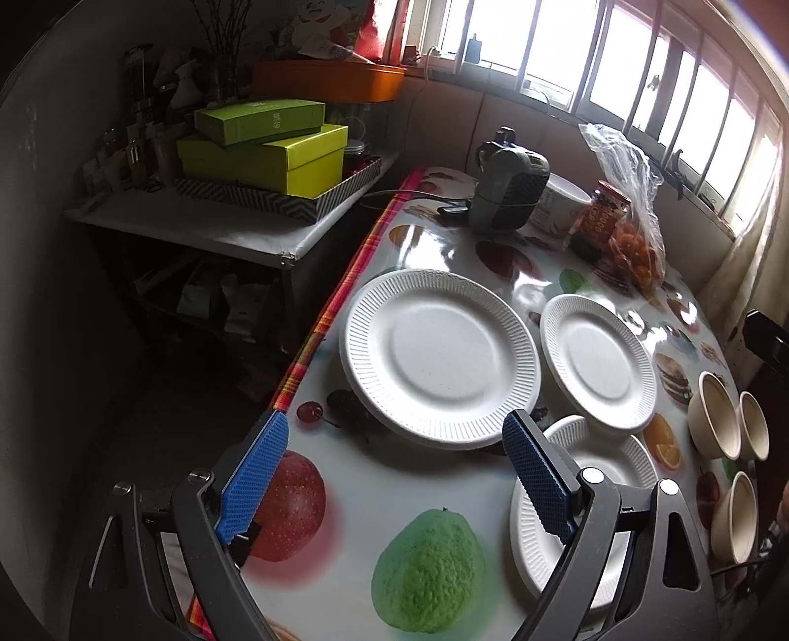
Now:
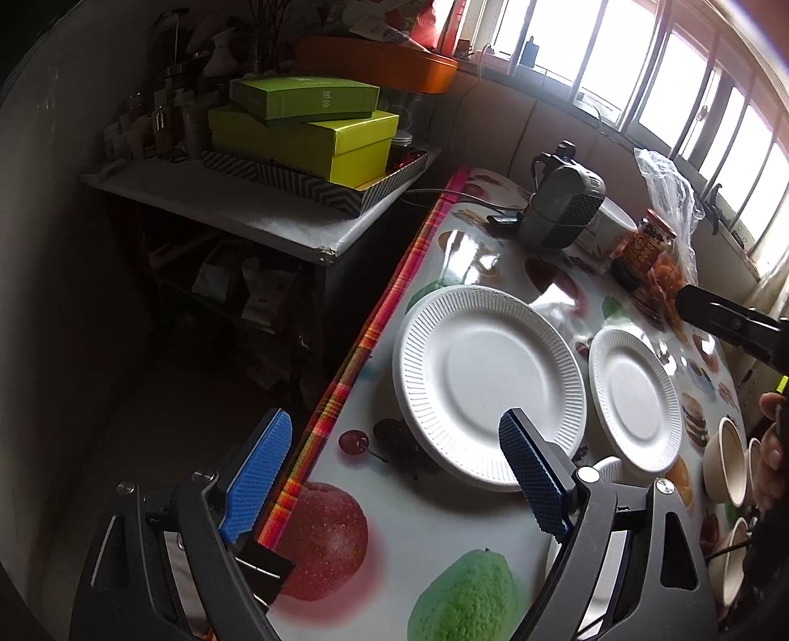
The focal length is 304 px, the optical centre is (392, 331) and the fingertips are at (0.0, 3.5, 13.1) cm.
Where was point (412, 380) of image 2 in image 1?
[358, 354]
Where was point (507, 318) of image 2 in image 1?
[452, 295]
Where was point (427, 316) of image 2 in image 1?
[371, 298]
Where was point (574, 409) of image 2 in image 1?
[526, 371]
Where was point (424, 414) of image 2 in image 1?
[372, 385]
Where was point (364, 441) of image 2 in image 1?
[319, 410]
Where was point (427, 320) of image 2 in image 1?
[371, 301]
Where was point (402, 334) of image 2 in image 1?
[347, 314]
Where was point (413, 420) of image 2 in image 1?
[361, 391]
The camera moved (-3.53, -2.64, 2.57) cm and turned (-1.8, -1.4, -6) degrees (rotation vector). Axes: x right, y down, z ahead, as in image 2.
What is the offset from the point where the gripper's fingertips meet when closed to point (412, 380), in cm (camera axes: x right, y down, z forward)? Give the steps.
Same point in image 1: (358, 354)
Lens distortion: small
Corrected for the turn = (358, 354) rotated by (1.8, 1.4, 6) degrees = (364, 341)
Shift in x = 364 - 412 = -48 px
Pixels from centre = 364 - 392 = -28 px
Depth = (focal length * move right - pixels from centre * move ahead) / shift = (304 * (-3.53) - (-28) * 2.57) / (-48) = (-1073.12 - (-71.96)) / (-48) = -1001.16 / (-48) = 20.9 cm
Right of the camera = (x - centre x) * depth / focal length = (412 - 392) * 20.9 / 304 = 1.4 cm
Down from the camera = (y - centre y) * depth / focal length = (380 - 331) * 20.9 / 304 = 3.4 cm
From the fingertips = (right, down, depth) - fingertips = (1.4, 3.4, 20.9) - (0.0, 3.5, 13.1) = (1.4, -0.1, 7.8) cm
Would the fingertips close on that exact spot? no
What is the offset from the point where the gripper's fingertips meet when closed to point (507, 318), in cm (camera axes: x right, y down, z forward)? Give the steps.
Same point in image 1: (452, 295)
Lens distortion: too large to triangulate
Estimated depth ~ 26.5 cm
Right of the camera ~ 10.5 cm
Down from the camera ~ -1.1 cm
From the fingertips = (right, down, depth) - fingertips = (10.5, -1.1, 26.5) - (0.0, 3.5, 13.1) = (10.5, -4.6, 13.4) cm
Would the fingertips close on that exact spot? no
